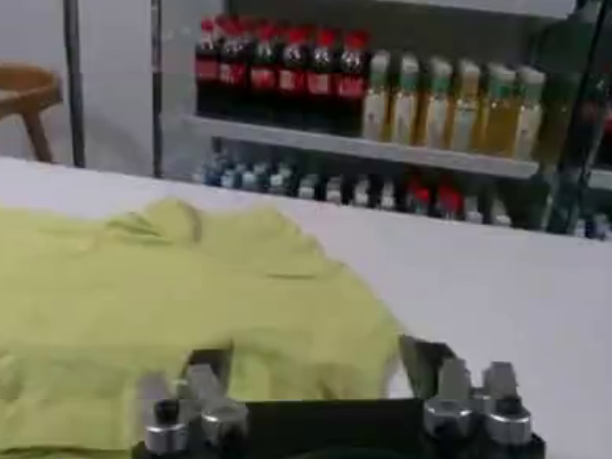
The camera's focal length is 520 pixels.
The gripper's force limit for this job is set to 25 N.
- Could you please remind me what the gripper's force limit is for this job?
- The gripper's force limit for this job is 25 N.
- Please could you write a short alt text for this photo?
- Yellow-green garment on a white table near shelved drinks
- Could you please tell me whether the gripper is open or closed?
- The gripper is open, with a wide gap between its two fingers.
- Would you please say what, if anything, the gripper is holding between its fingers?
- The gripper doesn't appear to be holding anything between its fingers.
- In this picture, how far from the camera is the T-shirt at [36, 326]? Use meters. Reply in plain English.
- Depth: 0.32 meters.
